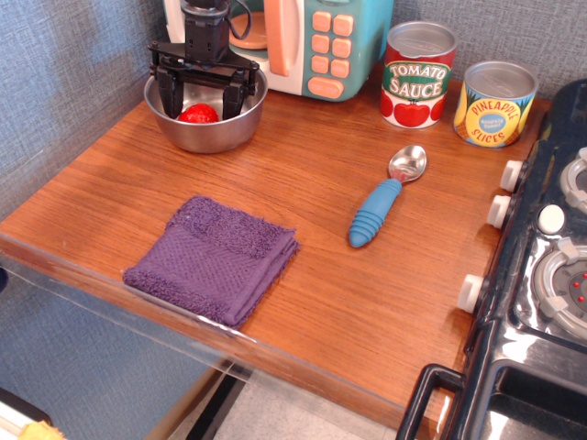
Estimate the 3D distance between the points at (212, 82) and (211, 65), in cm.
2.1
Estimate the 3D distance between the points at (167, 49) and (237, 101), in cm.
7.8
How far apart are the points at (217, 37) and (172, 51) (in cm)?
4.7
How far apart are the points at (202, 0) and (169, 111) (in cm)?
11.6
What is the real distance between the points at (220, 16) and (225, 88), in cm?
6.4
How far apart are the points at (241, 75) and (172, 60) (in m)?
0.07
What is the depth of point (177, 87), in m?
0.54
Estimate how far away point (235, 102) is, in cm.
51.5
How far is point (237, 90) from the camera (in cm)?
50.6
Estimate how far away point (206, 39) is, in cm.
48.5
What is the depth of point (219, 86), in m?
0.52
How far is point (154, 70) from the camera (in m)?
0.52
